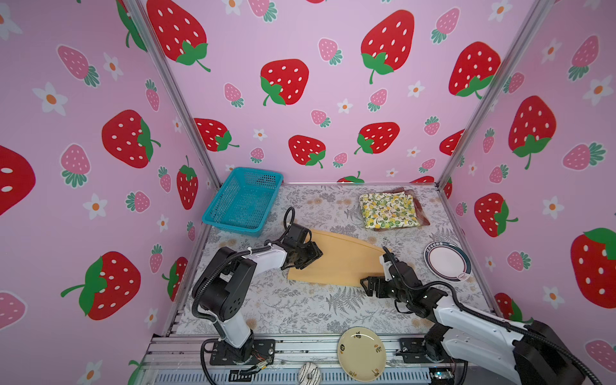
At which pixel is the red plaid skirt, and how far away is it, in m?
(422, 219), 1.076 m
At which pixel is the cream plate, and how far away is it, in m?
(362, 353), 0.750 m
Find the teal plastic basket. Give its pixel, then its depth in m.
(243, 204), 1.158 m
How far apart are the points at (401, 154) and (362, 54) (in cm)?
49.7
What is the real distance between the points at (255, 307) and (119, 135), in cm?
67.8
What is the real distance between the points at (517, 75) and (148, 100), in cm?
124.8
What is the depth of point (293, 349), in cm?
76.9
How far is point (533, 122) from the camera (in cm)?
75.7
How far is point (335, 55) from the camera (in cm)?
82.0
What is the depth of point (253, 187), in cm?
121.4
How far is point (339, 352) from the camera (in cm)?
74.5
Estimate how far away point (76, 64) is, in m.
0.539
